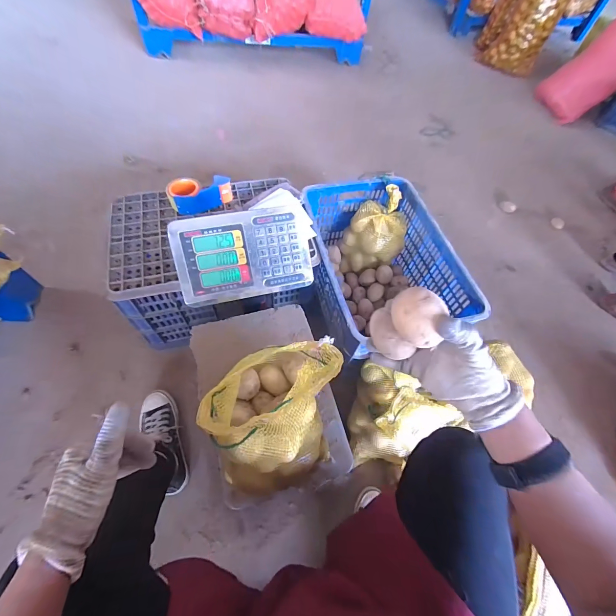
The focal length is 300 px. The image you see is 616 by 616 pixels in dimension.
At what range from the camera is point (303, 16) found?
172.2 cm

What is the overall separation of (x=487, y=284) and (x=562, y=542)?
101.9cm

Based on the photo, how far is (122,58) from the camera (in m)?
1.803

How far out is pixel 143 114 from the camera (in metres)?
1.598

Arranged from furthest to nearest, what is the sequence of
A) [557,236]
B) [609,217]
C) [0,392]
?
[557,236]
[609,217]
[0,392]

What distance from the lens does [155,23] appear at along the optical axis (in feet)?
5.453

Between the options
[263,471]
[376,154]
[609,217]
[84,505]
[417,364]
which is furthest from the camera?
[376,154]

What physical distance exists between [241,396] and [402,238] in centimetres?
72.2

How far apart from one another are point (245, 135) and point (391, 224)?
1.069 m

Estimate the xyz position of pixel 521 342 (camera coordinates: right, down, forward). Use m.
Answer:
(0.778, 0.124, 1.079)

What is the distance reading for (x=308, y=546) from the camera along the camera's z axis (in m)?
0.686

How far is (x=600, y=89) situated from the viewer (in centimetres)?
176.0

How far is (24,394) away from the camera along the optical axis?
2.689 ft

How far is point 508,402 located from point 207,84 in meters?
2.266

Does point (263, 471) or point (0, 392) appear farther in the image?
point (0, 392)

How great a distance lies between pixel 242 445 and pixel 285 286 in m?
0.301

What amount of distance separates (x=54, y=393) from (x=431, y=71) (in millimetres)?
2535

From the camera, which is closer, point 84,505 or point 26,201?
point 84,505

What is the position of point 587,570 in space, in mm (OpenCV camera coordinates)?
(246, 231, 260)

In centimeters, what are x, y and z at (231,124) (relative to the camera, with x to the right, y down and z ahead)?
(-41.4, -98.6, 158.7)

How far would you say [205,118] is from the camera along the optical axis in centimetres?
161.0

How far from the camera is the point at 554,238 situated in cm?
131.1
